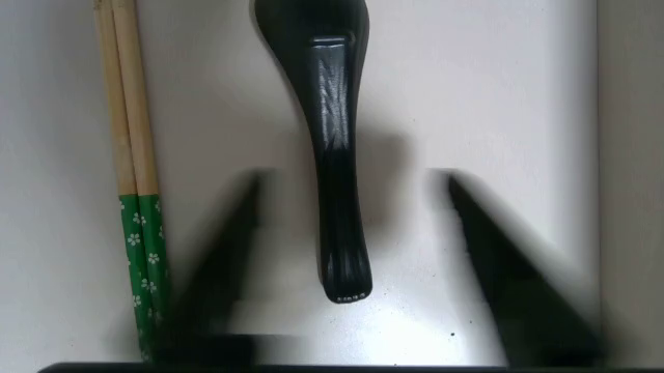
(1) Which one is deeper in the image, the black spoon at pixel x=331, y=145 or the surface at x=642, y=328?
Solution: That would be the surface at x=642, y=328.
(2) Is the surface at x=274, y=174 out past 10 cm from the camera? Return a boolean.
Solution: true
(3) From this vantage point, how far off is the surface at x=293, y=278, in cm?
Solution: Somewhere near 15.6 cm.
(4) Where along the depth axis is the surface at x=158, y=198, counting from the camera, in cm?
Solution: Its depth is about 13.9 cm.
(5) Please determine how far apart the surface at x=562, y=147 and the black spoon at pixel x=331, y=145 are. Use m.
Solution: I'd say 0.119 m.
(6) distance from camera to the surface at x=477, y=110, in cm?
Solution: I'd say 16.0 cm.
